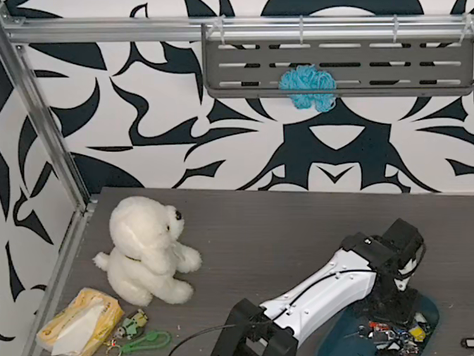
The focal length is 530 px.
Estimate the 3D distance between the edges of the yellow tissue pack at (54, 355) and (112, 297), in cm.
13.9
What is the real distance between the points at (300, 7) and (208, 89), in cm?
21.7
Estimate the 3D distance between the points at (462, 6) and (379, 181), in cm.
41.6
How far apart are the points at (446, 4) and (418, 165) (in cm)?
36.4
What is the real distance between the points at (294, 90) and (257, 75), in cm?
8.1
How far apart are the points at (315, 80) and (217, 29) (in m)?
0.192
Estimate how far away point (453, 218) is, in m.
1.230
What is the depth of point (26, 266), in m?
1.006
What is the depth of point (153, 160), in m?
1.184
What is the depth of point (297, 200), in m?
1.245
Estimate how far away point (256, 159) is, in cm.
118.9
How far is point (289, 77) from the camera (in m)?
0.924
